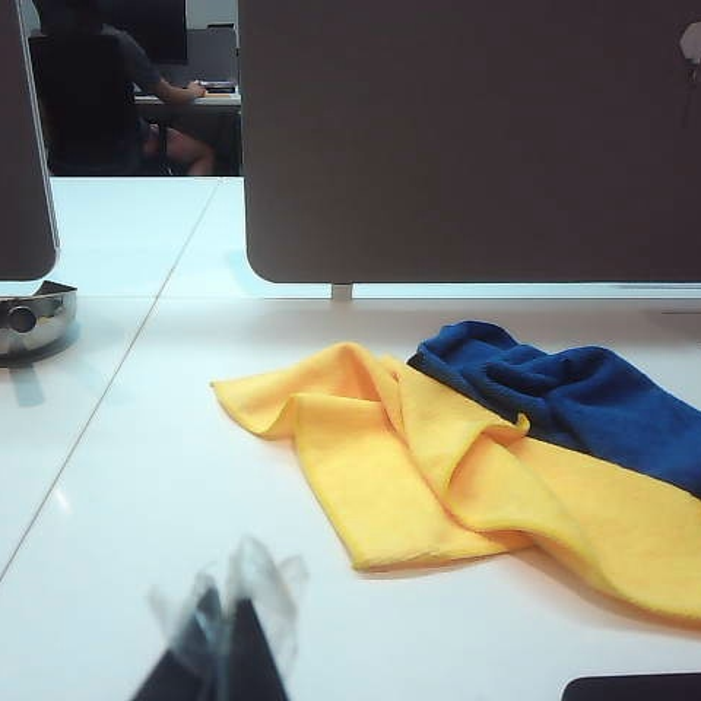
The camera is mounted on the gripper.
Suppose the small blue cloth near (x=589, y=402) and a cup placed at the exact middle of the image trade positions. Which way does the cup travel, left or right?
Right.
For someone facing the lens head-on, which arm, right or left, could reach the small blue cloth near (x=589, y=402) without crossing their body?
Left.
